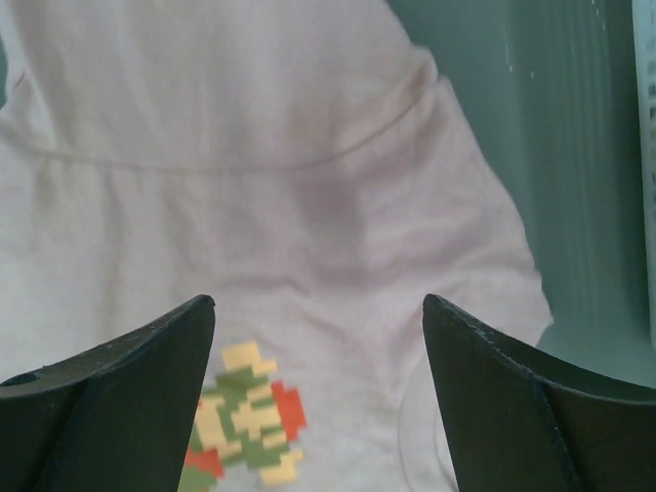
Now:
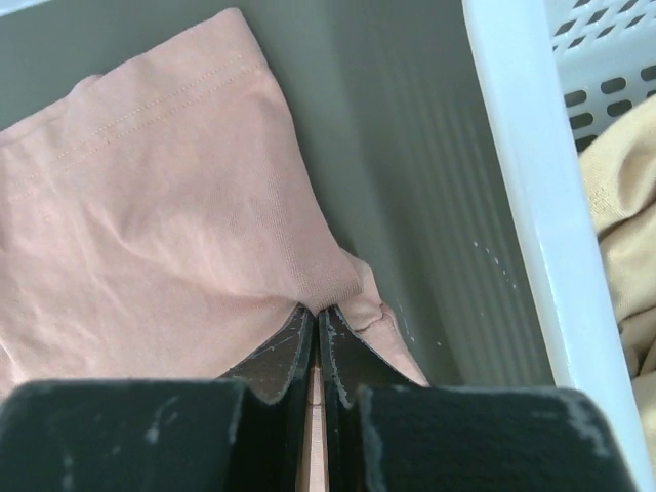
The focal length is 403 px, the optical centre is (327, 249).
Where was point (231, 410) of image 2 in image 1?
on the gripper
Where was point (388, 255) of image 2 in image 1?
out of view
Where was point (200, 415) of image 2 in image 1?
on the gripper
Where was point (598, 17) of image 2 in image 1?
out of view
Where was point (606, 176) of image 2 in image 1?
out of view
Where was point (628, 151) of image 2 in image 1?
out of view
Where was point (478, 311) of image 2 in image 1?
[570, 43]
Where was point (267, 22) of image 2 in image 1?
out of view
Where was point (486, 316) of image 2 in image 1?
[576, 49]
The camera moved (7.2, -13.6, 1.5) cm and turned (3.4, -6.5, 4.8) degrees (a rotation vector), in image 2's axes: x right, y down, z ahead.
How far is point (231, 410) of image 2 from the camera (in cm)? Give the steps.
Same point in image 1: it moves with the camera, so can't triangulate
Depth by eye ≈ 3.2 cm
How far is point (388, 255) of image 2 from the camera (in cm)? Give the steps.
Same point in image 1: out of view, so can't triangulate
Depth by eye ≈ 18.3 cm
